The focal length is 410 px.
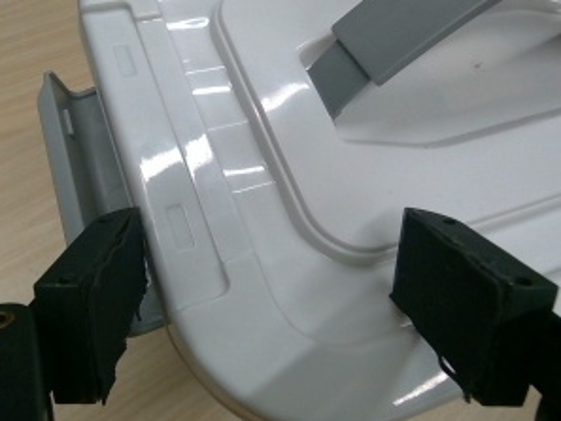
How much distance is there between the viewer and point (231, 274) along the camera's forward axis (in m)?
0.089

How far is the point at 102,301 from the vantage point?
6.7 cm

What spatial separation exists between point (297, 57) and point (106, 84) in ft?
0.199

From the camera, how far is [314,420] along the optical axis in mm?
81

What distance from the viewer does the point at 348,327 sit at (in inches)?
3.67

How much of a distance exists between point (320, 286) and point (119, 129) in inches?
2.42

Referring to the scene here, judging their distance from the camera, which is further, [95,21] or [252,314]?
[95,21]

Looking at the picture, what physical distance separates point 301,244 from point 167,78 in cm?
5.8

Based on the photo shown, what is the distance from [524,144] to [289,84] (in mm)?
79

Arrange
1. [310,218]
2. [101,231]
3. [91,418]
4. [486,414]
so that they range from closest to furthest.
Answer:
[101,231]
[310,218]
[91,418]
[486,414]

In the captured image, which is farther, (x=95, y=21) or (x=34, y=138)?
(x=34, y=138)

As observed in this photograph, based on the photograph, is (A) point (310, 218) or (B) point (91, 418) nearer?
(A) point (310, 218)

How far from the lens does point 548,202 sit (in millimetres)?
125

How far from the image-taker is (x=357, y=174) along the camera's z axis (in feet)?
0.367

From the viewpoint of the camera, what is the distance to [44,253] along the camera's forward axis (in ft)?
0.689

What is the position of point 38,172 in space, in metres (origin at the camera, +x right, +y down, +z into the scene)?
(-0.144, -0.023, 0.230)

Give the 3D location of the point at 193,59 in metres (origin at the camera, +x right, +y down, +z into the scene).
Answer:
(-0.026, -0.045, 0.122)

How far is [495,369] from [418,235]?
0.095ft

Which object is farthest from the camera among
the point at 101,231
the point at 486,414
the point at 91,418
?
the point at 486,414

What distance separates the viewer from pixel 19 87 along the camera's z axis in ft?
0.825

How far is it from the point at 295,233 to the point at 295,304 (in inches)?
0.69

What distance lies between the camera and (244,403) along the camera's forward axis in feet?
0.260

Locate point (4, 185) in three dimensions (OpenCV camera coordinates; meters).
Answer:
(-0.159, -0.014, 0.221)
